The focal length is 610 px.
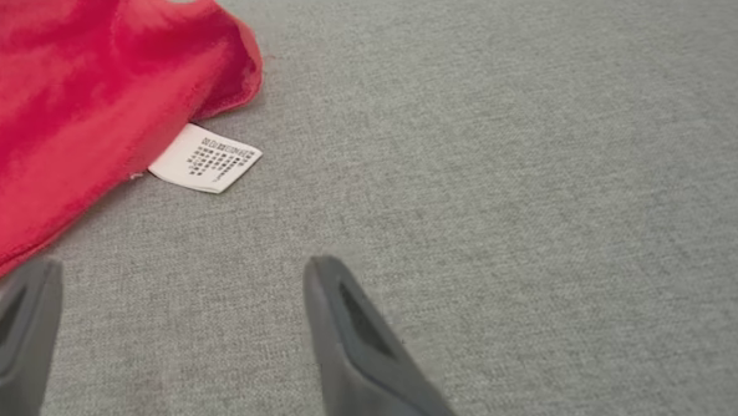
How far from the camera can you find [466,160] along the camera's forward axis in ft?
0.668

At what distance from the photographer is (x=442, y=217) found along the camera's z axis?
0.184m

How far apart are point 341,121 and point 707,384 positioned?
0.424 ft

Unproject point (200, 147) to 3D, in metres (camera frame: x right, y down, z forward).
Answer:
(-0.058, -0.022, 0.210)

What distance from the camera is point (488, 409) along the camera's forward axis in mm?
141

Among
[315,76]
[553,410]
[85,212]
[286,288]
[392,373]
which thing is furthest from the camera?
[315,76]

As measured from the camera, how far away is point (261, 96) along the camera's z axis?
9.38 inches

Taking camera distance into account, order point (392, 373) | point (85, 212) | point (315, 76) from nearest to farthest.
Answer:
point (392, 373), point (85, 212), point (315, 76)

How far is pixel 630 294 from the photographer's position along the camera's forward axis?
165mm

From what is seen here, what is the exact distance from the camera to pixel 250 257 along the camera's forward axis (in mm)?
172

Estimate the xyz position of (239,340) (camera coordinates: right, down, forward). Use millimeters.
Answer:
(-32, 34, 152)

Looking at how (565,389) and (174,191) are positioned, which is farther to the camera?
(174,191)

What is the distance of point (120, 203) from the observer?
191mm

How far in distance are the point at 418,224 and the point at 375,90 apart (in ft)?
0.246

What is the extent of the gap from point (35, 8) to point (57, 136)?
0.160 ft

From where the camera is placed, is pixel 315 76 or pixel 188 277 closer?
pixel 188 277

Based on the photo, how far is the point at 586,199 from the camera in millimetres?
189

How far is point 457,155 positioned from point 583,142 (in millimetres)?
37

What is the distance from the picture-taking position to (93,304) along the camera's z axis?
0.159m

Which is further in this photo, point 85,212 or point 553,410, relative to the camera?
point 85,212

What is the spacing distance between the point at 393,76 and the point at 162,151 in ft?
0.304

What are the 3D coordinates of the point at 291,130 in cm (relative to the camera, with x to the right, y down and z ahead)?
(-2.7, -2.8, 21.9)

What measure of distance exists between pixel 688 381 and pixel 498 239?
5.4cm
